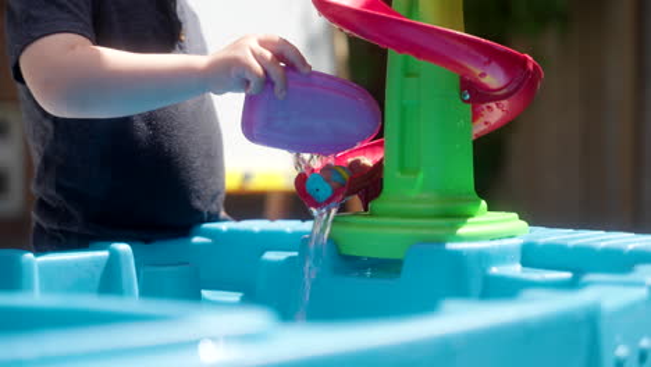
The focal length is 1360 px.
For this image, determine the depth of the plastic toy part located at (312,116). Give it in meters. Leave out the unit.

1.27

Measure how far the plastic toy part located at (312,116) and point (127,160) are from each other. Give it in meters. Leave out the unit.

0.32

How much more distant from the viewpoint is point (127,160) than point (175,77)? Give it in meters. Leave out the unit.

0.24

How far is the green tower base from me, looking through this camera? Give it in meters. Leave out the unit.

1.25

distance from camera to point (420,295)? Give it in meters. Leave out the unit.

1.22

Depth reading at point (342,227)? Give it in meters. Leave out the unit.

1.32

